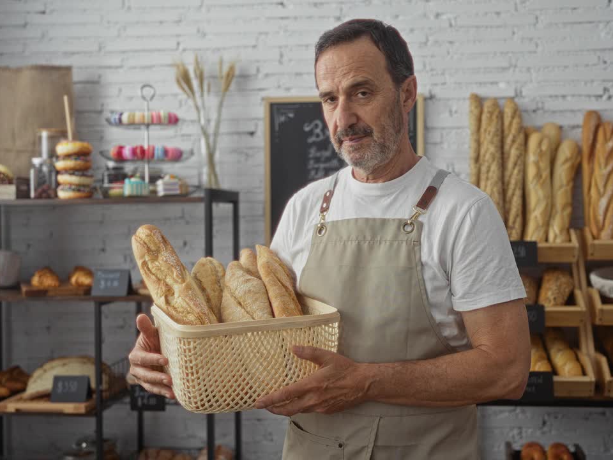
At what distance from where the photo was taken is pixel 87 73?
3382 millimetres

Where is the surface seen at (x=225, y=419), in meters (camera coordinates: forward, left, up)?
(3.29, 0.42, -1.00)

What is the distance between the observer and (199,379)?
1.17 m

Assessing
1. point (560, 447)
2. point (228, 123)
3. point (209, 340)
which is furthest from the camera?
point (228, 123)

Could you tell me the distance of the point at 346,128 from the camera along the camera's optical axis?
1.43 metres

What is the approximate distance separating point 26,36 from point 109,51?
1.56 feet

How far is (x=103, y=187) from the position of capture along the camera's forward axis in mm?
2930

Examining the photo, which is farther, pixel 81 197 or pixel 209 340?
pixel 81 197

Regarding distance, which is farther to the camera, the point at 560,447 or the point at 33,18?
the point at 33,18

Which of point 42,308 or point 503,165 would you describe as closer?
point 503,165

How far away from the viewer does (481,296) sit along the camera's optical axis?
1323 mm

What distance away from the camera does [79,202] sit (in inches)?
114

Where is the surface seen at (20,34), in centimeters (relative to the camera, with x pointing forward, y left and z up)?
(343, 155, 106)

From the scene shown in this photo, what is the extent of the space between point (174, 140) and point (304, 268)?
1980 mm

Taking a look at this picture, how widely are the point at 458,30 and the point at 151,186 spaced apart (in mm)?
1693

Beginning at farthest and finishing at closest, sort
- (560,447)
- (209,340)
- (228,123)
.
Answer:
(228,123) > (560,447) > (209,340)

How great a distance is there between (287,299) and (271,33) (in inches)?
87.5

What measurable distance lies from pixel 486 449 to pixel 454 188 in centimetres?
211

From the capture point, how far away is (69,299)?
2.94m

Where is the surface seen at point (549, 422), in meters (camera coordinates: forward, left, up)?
(3.04, -1.21, -0.96)

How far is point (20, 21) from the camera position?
343cm

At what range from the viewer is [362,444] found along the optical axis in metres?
1.41

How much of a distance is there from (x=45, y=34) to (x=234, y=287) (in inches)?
105
